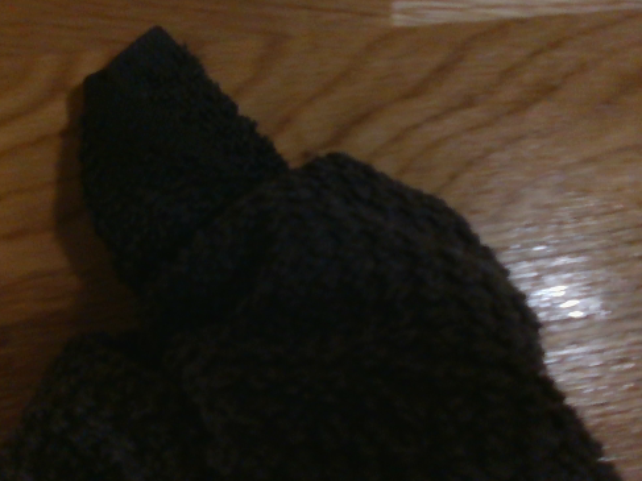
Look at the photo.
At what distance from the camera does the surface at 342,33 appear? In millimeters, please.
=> About 184 millimeters.
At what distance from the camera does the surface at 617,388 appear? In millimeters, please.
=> About 187 millimeters.
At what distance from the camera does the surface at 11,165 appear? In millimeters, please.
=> About 173 millimeters.
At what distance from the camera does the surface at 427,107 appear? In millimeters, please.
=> About 185 millimeters.
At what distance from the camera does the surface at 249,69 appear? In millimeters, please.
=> About 181 millimeters.
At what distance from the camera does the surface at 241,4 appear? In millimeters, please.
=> About 181 millimeters.
